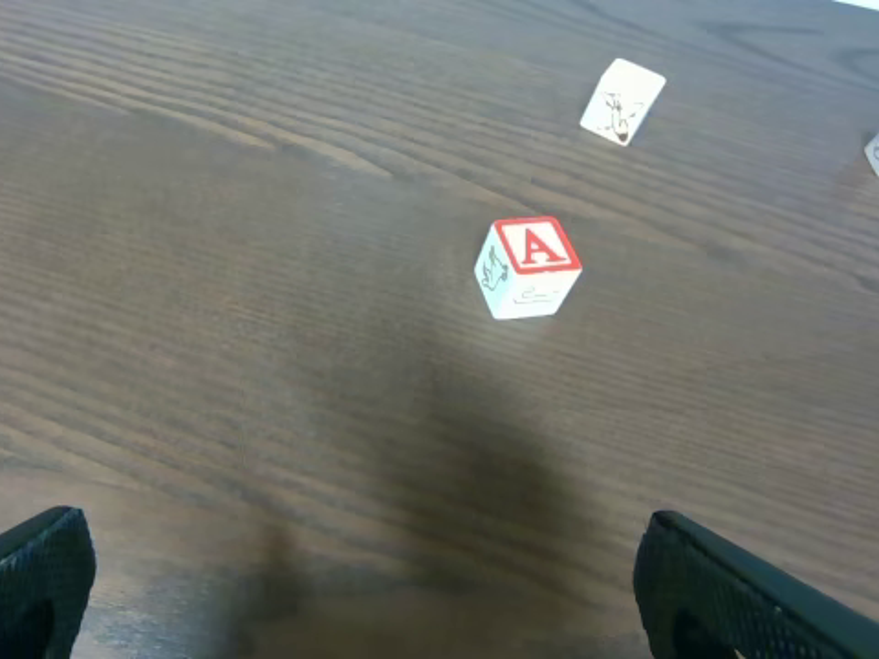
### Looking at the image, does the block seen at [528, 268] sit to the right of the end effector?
yes

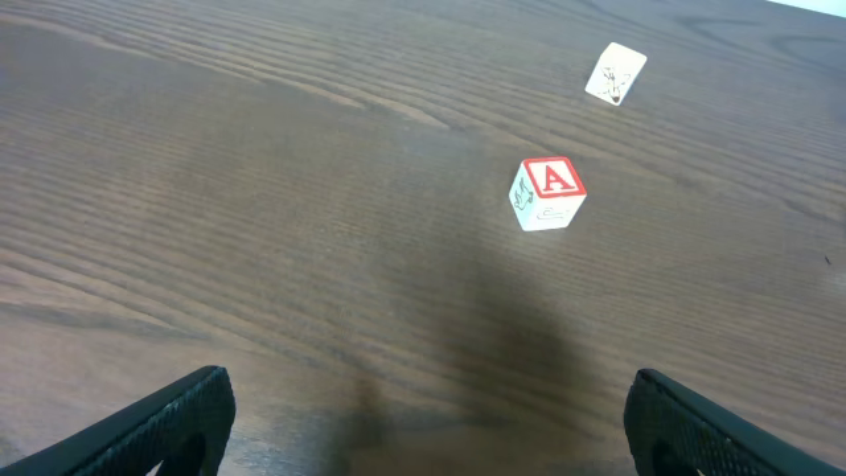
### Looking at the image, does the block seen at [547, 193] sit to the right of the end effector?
yes

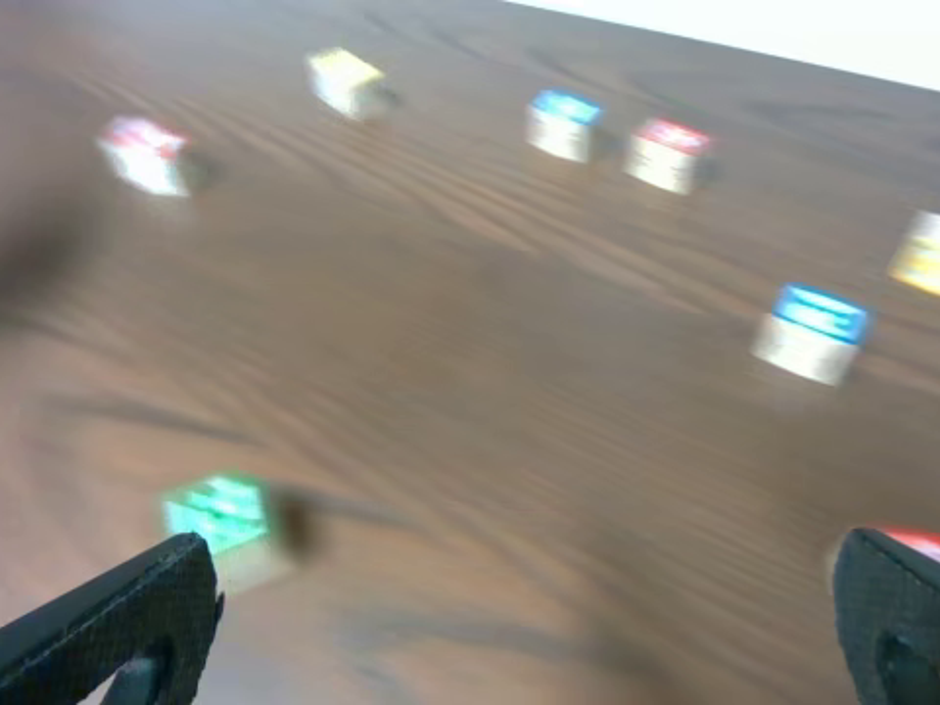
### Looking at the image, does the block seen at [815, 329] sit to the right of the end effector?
yes

